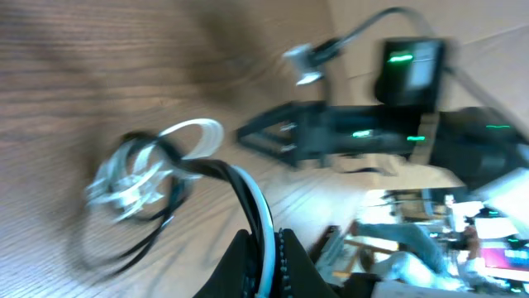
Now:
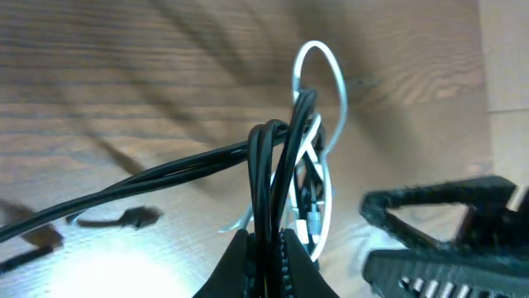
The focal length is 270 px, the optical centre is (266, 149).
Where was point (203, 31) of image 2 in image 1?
[97, 25]
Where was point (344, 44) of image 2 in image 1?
[222, 31]
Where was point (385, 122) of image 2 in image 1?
[266, 91]
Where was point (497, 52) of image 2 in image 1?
[344, 32]
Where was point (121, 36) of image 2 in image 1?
[20, 32]
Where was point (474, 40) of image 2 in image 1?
[327, 23]
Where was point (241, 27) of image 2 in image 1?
[131, 21]
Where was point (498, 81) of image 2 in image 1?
[348, 54]
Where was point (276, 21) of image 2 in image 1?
[161, 15]
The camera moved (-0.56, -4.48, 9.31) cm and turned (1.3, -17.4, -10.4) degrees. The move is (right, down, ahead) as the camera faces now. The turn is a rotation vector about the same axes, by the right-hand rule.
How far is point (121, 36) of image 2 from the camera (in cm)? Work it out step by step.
In image 1: (20, 32)
Lens distortion: small
Without the rotation = (20, 32) rotated by (-1.3, 17.4, 10.4) degrees = (160, 31)
Disparity in x = 160 - 121 = 39 px
Pixels from centre = 160 - 266 = -106 px
Depth = (focal length * move right - pixels from centre * move ahead) / disparity = (270 * (-0.56) - (-106) * 9.31) / 39 = (-151.2 - (-986.86)) / 39 = 835.66 / 39 = 21.4 cm
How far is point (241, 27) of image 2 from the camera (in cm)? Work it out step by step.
In image 1: (131, 21)
Lens distortion: small
Without the rotation = (131, 21) rotated by (-1.3, 17.4, 10.4) degrees = (244, 25)
Disparity in x = 244 - 241 = 3 px, too small to triangulate
Depth ≈ 28.1 cm
